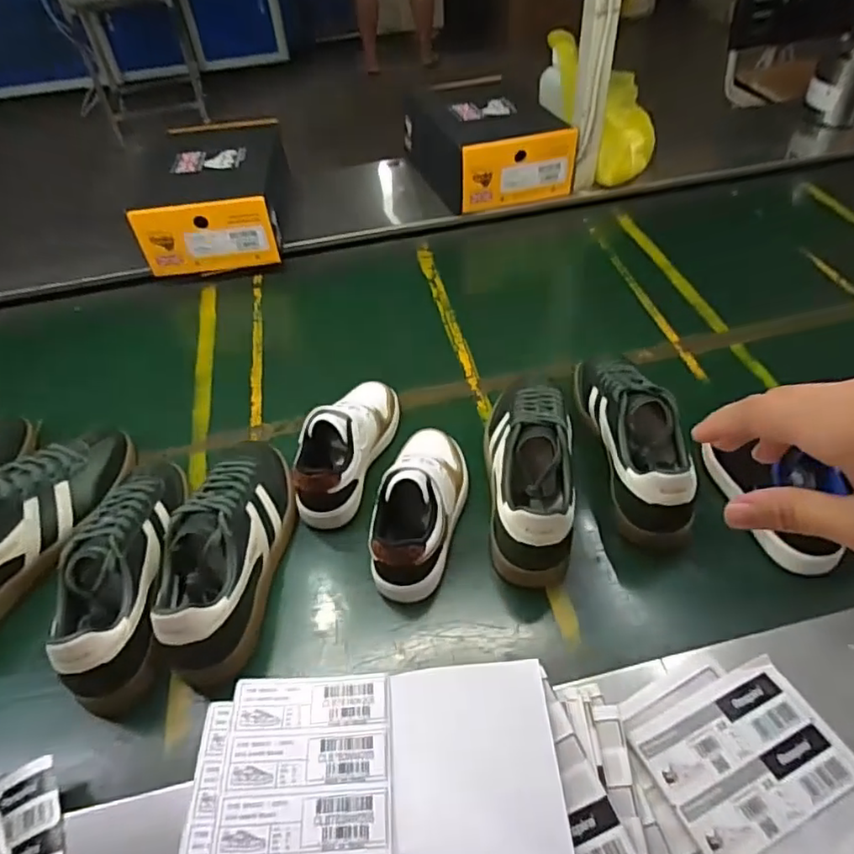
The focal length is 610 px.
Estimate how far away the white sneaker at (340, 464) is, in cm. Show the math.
Opposite edges: (378, 381), (307, 525)
True span across the line of sight ~ 17.7 cm
Span in pixels = sqrt((378 - 307)**2 + (525 - 381)**2) = 161 px
Depth = focal length * true span / span in pixels = 610 * 17.7 / 161 = 67.1 cm
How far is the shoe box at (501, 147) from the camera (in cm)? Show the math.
Opposite edges: (403, 142), (577, 142)
True span across the line of sight ~ 31.2 cm
Span in pixels = 577 - 403 = 174 px
Depth = focal length * true span / span in pixels = 610 * 31.2 / 174 = 109.4 cm
